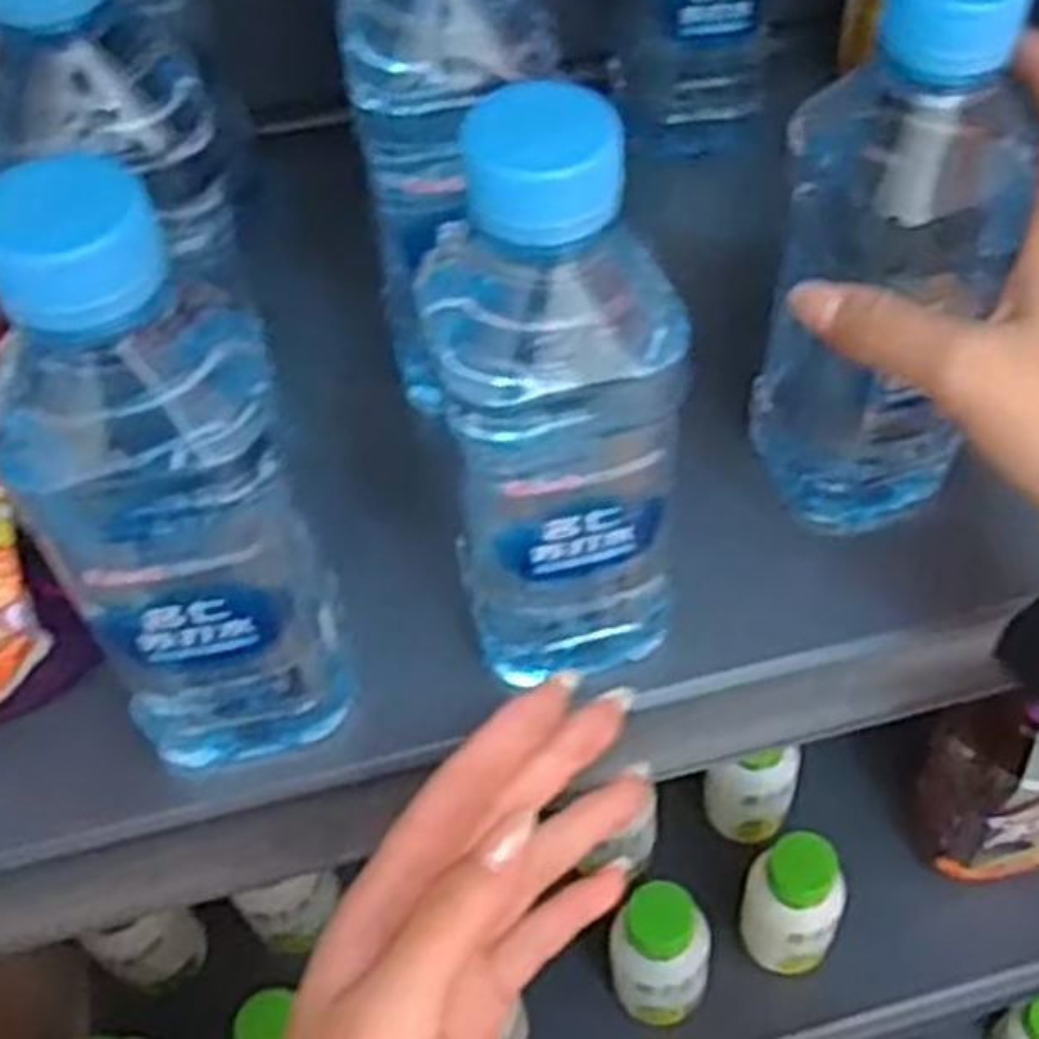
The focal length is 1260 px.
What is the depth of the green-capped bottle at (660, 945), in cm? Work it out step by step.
Edges: (660, 879), (660, 1028)
Physical size ≈ 9.0 cm
Size in pixels = 1028 - 879 = 149 px
Depth = focal length · physical size / size in pixels = 1260 · 9.0 / 149 = 76.1 cm
